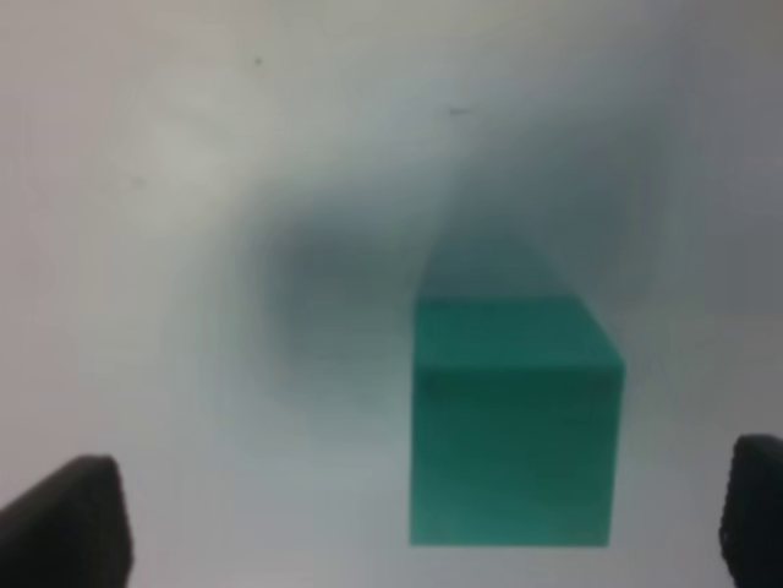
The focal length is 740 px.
Is the teal-green cube located at (518,379) higher or lower than the gripper's aim point in the wrist camera, and by what distance?

Up by 9 millimetres.

how far is the teal-green cube located at (518,379) in front of gripper along the direction its pointing

~17 millimetres.

If you want to line up with the teal-green cube located at (518,379), is it a left or a right move?

Right.

